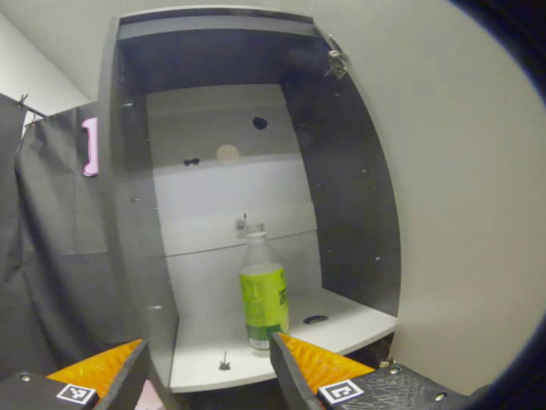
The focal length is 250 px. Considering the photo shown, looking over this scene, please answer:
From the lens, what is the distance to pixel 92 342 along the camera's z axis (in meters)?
0.619

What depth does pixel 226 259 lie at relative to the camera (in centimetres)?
55.1

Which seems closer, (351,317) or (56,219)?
(351,317)

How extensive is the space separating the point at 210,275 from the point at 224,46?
58.7cm

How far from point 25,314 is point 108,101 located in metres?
0.952

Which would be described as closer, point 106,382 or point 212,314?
point 106,382

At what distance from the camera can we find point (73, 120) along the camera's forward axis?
80.3 centimetres

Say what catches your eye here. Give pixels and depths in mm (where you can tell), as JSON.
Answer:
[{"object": "open door", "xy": [472, 202]}, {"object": "open cabinet", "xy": [126, 239], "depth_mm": 236}, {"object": "bottle", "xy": [264, 293], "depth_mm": 308}]

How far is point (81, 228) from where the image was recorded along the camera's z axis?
71.3 cm

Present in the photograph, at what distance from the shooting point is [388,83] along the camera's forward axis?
31.3 cm

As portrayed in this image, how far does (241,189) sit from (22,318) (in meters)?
0.968

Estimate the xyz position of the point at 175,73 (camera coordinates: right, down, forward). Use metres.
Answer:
(-0.207, -0.361, 0.464)

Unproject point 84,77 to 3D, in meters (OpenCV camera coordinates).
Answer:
(-1.953, -1.709, 1.735)

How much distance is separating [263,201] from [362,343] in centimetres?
41.7

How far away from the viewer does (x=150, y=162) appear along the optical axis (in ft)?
1.582

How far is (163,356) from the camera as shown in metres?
0.254

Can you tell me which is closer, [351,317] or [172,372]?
[172,372]

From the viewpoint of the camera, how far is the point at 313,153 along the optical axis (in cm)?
58.3
